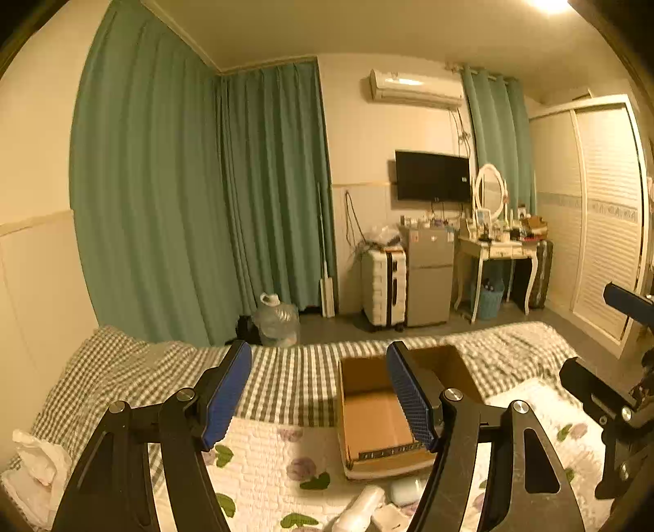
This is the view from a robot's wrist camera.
Measured point to point, the open cardboard box at pixel (374, 409) and the checked blanket at pixel (294, 377) are 0.187 m apart.
In camera coordinates, the floral quilt at pixel (262, 458) has a depth of 0.327 m.
Taking depth into account, the small fridge at pixel (429, 274) and the white suitcase at pixel (384, 282) are 0.370 m apart.
